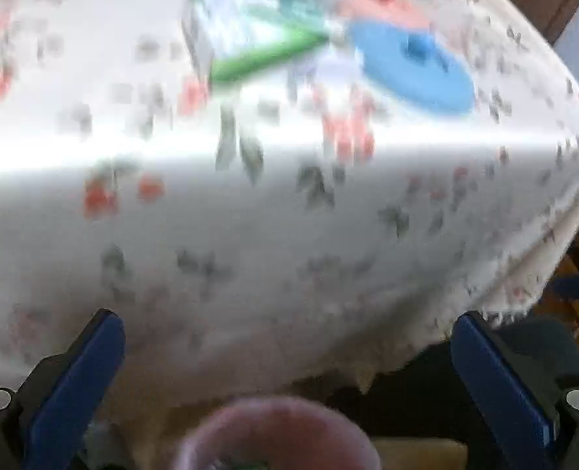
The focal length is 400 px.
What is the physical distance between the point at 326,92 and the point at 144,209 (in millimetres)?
106

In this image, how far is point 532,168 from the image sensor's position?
0.27m

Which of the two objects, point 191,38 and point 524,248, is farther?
point 524,248

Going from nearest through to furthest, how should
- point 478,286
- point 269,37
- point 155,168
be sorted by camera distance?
1. point 155,168
2. point 269,37
3. point 478,286

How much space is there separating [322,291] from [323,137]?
16.2 centimetres

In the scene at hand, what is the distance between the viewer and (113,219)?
153 millimetres

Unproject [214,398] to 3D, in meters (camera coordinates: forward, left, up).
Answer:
(0.539, 0.107, -0.236)

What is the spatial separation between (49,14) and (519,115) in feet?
1.08

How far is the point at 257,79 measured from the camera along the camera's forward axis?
18.2 centimetres

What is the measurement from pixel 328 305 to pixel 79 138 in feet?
0.86

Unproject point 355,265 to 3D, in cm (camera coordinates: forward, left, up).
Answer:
(28.6, -4.8, -2.2)

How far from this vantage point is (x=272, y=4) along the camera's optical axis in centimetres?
19.4

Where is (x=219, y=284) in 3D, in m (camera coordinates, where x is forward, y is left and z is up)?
(0.236, 0.041, -0.029)

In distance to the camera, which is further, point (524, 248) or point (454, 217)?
point (524, 248)

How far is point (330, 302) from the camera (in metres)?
0.34

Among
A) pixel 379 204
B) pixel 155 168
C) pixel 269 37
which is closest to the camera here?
pixel 155 168

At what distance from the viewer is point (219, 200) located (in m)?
0.17

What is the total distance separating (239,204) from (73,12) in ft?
0.49

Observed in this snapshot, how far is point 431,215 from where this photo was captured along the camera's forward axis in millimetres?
263

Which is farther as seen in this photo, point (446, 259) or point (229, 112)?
point (446, 259)

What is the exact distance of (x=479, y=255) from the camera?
1.320 ft

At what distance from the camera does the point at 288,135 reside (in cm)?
16.5

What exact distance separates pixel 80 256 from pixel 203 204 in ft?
0.21
